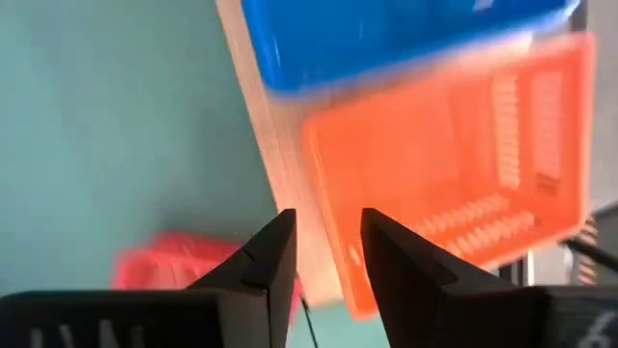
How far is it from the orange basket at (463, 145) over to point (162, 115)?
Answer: Around 219 millimeters.
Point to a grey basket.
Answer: I don't see a grey basket.
